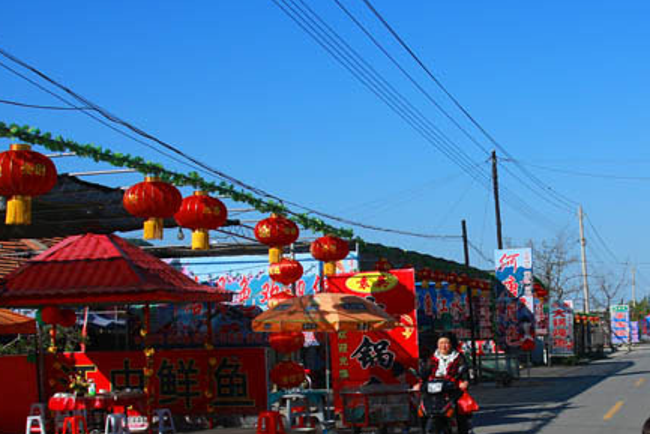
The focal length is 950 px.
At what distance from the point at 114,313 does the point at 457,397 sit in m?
14.4

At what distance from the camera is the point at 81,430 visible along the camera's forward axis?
18159mm

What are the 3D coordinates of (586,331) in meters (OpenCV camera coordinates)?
(16.76, 7.30, 59.42)

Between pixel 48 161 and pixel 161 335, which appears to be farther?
pixel 161 335

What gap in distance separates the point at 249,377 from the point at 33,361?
4.34 meters

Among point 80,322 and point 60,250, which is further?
point 80,322

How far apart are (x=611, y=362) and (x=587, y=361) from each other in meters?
3.40

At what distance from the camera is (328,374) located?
22572 mm

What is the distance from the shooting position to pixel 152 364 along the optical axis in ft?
62.4

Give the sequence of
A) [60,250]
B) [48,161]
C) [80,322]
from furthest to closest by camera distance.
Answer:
[80,322] > [60,250] > [48,161]

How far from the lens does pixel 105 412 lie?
20.0 metres

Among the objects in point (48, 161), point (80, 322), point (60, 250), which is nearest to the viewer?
point (48, 161)

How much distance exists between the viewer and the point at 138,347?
21466 millimetres

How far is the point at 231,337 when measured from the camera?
20.8 meters

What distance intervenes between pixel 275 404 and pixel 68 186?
220 inches

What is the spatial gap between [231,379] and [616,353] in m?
51.1

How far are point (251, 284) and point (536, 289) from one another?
22379 mm

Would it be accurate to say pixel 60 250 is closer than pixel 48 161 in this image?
No

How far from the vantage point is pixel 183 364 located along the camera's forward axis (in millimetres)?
20571

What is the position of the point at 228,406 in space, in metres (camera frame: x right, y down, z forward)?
(-1.98, 3.98, 20.27)

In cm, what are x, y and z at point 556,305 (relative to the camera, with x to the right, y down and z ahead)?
(1429, 545, 5765)

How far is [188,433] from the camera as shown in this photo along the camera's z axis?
1894 cm

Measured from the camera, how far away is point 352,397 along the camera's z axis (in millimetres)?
16929
